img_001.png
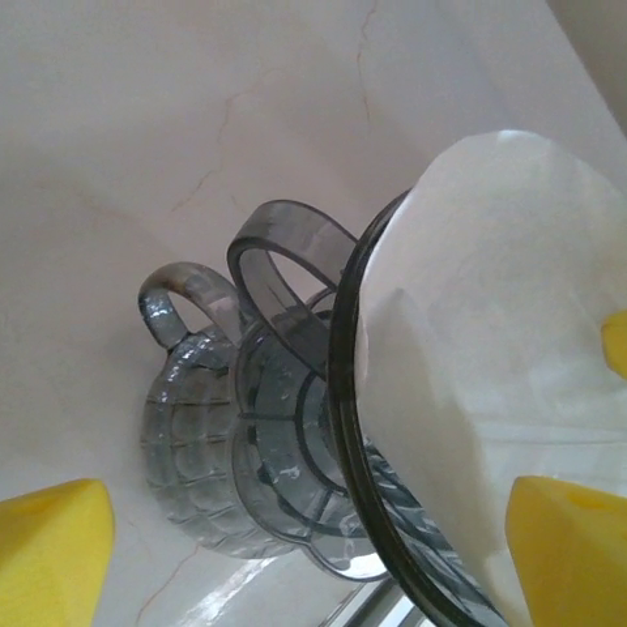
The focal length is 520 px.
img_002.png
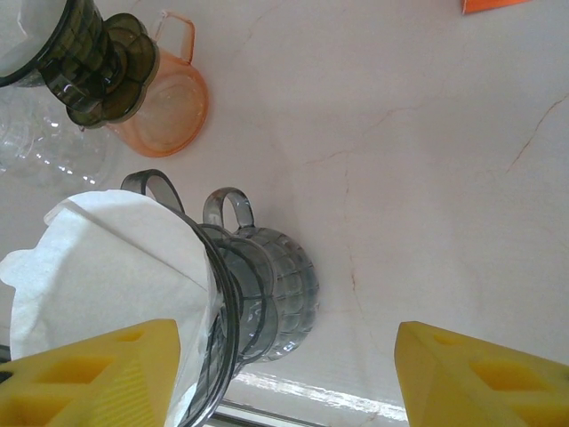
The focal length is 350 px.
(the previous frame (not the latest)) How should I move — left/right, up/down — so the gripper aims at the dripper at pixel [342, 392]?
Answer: I'd say 0.006 meters right and 0.020 meters up.
